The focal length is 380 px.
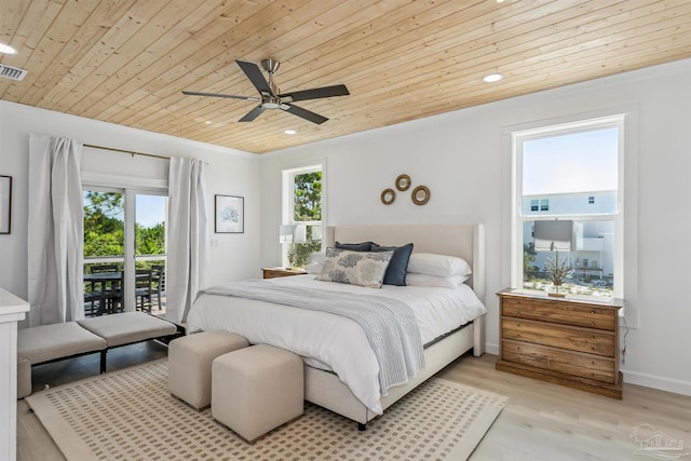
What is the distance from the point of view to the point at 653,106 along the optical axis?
312 centimetres

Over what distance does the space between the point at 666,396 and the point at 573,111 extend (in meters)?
2.49

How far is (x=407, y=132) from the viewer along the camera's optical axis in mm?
4645

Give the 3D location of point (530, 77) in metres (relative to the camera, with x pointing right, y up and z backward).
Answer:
(1.60, 1.33, -3.26)

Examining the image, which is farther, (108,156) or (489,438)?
(108,156)

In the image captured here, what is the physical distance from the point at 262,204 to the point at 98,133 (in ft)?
8.52

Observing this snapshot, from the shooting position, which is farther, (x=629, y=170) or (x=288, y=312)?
(x=629, y=170)

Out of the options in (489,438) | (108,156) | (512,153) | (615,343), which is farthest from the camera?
(108,156)

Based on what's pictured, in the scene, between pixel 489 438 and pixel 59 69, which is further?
pixel 59 69

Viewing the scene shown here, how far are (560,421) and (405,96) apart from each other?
301 centimetres

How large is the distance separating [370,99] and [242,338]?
2.58 m

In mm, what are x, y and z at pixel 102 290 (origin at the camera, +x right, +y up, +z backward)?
(-3096, -769, -4785)

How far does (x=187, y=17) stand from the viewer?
2348 mm

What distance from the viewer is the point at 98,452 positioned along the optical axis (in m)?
2.17

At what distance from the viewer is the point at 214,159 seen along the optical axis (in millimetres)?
5934

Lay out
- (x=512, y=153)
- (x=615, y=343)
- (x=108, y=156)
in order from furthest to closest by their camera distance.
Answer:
(x=108, y=156)
(x=512, y=153)
(x=615, y=343)

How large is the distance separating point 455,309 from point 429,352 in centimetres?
59

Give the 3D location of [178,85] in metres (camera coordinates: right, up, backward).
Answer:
(-1.54, 1.33, -3.47)

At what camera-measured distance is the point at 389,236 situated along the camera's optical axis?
4.64 m

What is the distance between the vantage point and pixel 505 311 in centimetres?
346

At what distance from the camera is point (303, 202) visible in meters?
6.08

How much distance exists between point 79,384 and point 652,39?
16.6 feet

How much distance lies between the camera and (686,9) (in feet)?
7.29
